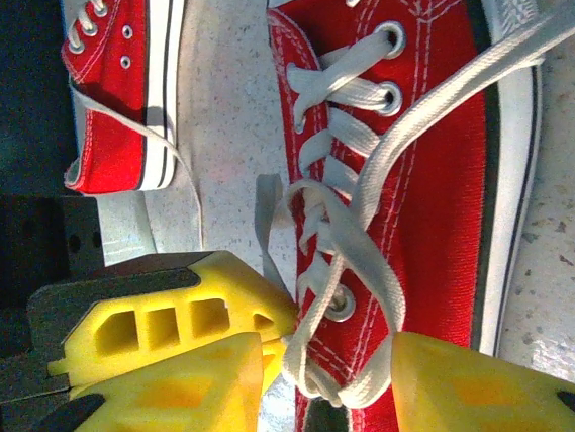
With depth measured from the camera, does `depth(the shoe at 120,47) > depth(the eyelet at 392,28)` hold?
yes
To centre the shoe at 120,47, which direction would be counterproductive to pan, left or right?
right
If this photo were rotated a quarter turn clockwise, would the eyelet at 392,28 end up below or above the shoe at 120,47?
below
